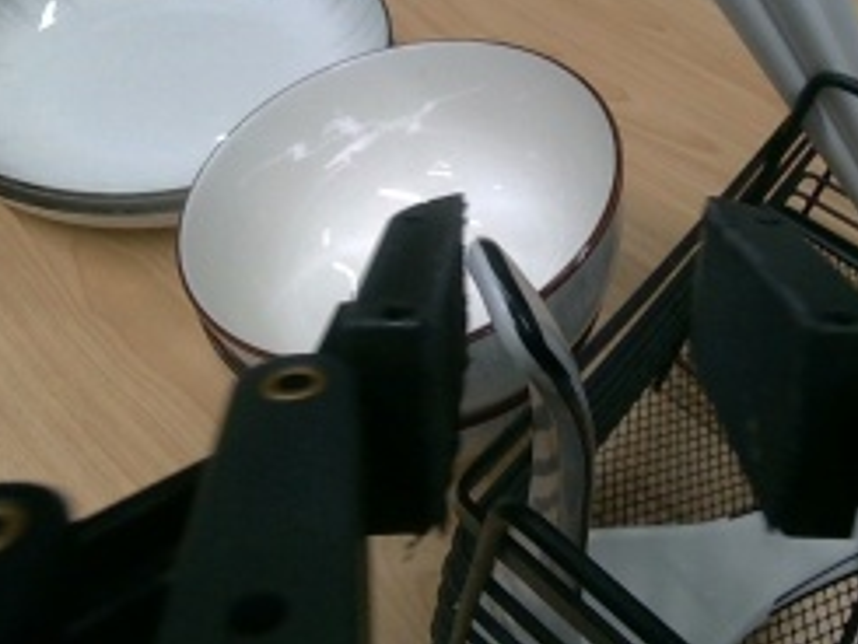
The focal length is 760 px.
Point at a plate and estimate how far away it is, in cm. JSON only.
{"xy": [96, 50], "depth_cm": 32.5}
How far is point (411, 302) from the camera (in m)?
0.07
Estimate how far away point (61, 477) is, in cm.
22.2
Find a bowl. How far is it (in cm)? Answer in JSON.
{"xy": [429, 120], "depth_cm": 23.1}
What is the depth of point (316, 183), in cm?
22.6
